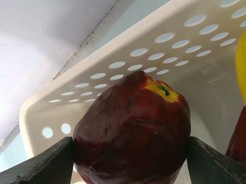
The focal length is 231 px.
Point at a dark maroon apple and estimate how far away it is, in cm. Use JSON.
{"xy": [133, 142], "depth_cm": 11.0}
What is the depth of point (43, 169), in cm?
9.5
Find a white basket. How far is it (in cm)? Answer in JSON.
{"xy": [128, 57], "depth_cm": 12.1}
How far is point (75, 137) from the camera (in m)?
0.134
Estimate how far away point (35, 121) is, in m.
0.161
